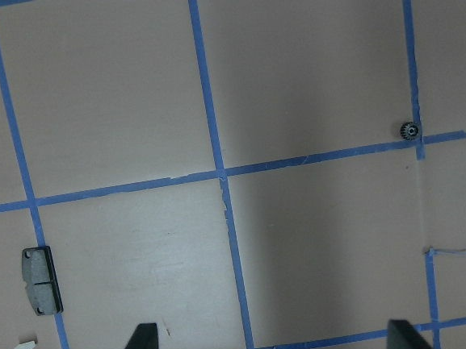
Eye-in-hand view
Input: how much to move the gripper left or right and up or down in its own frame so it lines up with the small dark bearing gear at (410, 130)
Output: Right: 0.187 meters, up: 0.101 meters
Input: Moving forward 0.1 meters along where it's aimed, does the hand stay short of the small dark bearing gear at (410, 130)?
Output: Yep
